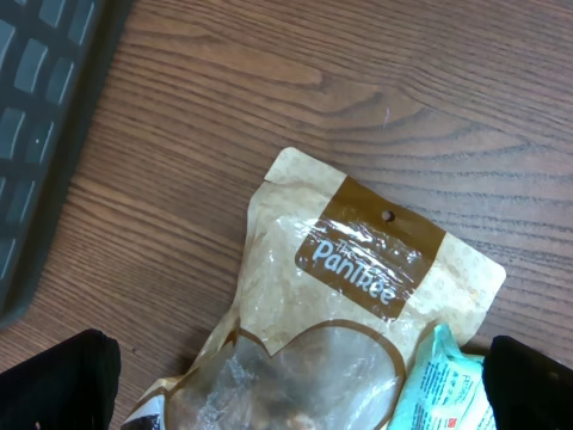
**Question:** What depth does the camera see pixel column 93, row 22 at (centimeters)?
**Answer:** About 23.3 cm.

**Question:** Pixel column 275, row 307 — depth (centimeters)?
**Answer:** About 21.8 cm.

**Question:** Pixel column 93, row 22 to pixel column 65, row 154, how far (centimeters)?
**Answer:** About 8.4 cm.

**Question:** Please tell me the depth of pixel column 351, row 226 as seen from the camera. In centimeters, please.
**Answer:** About 22.3 cm.

